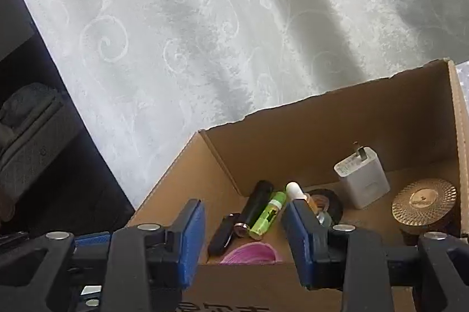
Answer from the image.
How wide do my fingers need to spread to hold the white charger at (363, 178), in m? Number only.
0.043

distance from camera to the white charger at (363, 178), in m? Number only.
0.391

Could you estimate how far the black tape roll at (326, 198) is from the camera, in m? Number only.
0.424

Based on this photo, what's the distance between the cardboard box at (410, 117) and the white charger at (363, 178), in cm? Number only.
8.1

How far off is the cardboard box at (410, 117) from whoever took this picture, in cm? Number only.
40.3

